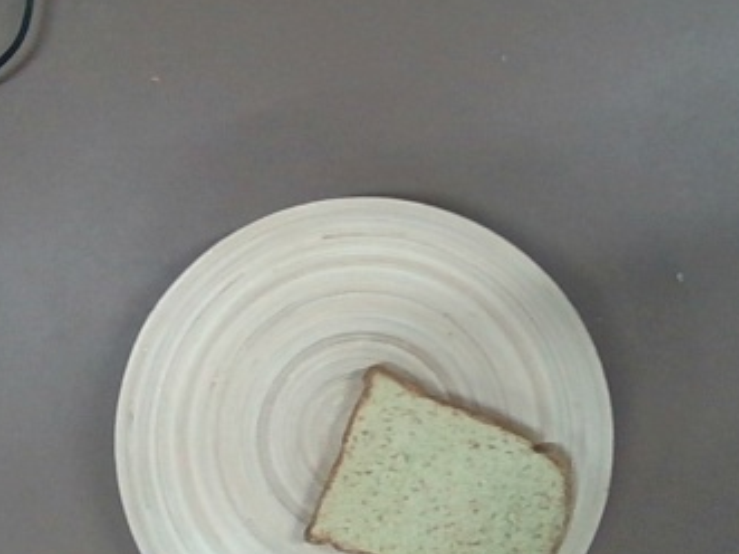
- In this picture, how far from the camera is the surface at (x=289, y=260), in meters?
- The surface at (x=289, y=260) sits about 0.525 meters away.
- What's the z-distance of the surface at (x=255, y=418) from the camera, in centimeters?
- Roughly 53.3 centimeters from the viewpoint.
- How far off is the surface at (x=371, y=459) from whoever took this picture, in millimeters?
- Approximately 517 millimeters.
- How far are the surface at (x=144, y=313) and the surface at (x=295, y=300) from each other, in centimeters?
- Approximately 10.4 centimeters.
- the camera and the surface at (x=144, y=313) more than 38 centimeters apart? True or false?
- true
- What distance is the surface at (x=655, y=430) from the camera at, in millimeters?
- Roughly 575 millimeters from the viewpoint.
